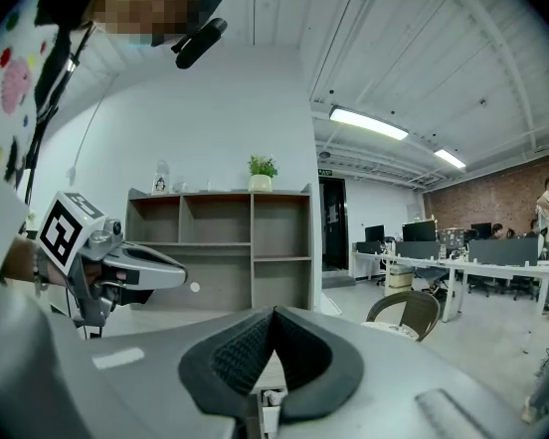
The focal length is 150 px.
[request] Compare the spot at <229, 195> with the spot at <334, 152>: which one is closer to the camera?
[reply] Between the spot at <334, 152> and the spot at <229, 195>, the nearer to the camera turns out to be the spot at <229, 195>.
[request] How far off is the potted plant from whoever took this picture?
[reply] Along the camera's viewing axis, the potted plant is 25.0 in out.
